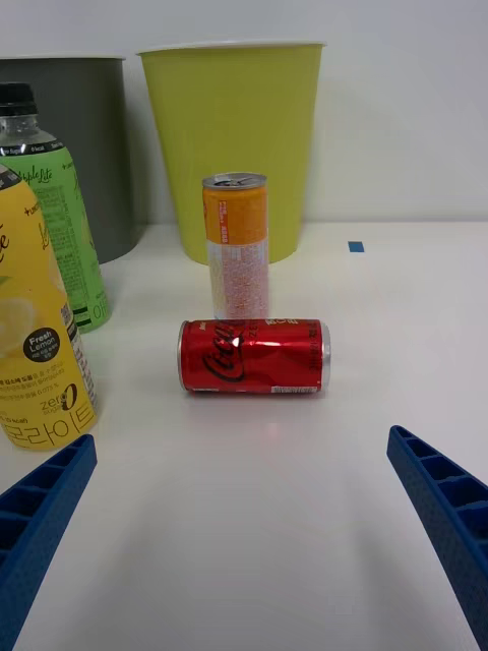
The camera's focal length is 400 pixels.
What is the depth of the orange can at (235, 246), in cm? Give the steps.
True size ≈ 4.9 cm
Opposite edges: (208, 247), (268, 245)
Size in the image = sqrt((268 - 208)^2 + (247 - 245)^2) = 60 px
Distance = focal length * true size / size in the image = 400 * 4.9 / 60 = 32.7 cm
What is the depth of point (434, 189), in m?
0.576
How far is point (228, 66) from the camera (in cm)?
36.4
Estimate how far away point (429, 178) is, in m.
0.569
